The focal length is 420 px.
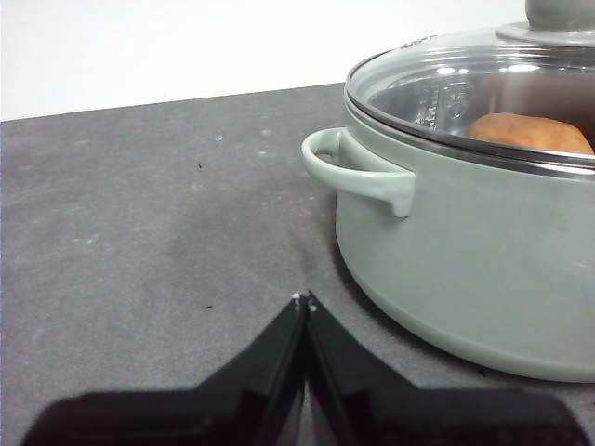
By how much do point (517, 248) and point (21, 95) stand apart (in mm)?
753

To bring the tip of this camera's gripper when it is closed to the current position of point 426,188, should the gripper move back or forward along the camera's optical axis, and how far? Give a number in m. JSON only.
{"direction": "forward", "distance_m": 0.069}

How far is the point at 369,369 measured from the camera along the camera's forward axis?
0.086m

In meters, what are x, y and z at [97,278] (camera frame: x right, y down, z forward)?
(-0.165, 0.044, 0.339)

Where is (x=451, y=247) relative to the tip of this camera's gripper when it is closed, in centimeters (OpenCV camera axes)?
(7.2, -1.5, 7.4)

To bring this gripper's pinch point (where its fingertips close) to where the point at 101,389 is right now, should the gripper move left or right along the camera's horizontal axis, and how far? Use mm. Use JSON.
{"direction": "left", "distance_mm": 121}

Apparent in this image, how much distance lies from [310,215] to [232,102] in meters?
0.373

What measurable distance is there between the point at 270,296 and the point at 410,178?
15.3 cm

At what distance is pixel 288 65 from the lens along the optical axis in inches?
29.46

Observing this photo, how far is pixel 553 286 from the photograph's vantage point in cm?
18.8

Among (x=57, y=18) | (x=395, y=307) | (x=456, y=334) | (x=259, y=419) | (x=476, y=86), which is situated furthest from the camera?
(x=57, y=18)

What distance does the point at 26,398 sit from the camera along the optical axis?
25.1 cm

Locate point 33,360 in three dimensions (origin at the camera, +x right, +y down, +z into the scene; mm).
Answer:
(-174, 89, 273)

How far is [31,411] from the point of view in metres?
0.244

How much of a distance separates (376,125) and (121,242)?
0.873ft

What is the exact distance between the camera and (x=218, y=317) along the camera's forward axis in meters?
0.298

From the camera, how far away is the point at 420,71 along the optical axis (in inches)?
12.82

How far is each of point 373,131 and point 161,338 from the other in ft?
0.631

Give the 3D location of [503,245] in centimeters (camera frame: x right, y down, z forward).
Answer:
(8.9, 1.0, 19.0)

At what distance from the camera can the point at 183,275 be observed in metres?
0.337

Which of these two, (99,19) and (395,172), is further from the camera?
(99,19)

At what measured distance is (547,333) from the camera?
0.201m

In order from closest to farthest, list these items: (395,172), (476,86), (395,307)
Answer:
1. (395,172)
2. (395,307)
3. (476,86)

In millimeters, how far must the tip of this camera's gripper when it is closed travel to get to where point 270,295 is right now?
184

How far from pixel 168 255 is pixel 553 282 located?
0.931 ft

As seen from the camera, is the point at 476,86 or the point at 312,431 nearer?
the point at 312,431

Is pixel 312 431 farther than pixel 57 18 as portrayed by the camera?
No
